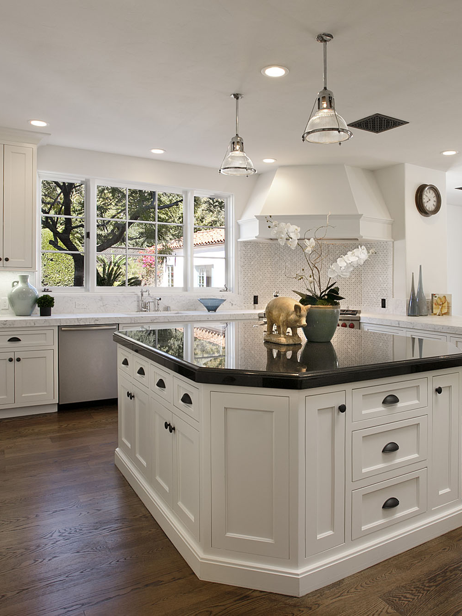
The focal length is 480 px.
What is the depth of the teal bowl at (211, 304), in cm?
553.1
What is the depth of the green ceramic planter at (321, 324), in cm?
257.8
